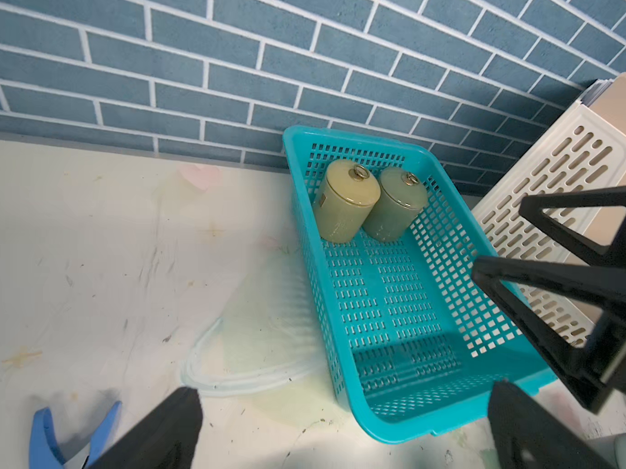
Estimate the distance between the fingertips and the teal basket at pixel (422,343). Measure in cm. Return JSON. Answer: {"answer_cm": 34.3}
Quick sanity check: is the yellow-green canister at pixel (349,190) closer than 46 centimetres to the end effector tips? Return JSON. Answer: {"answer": true}
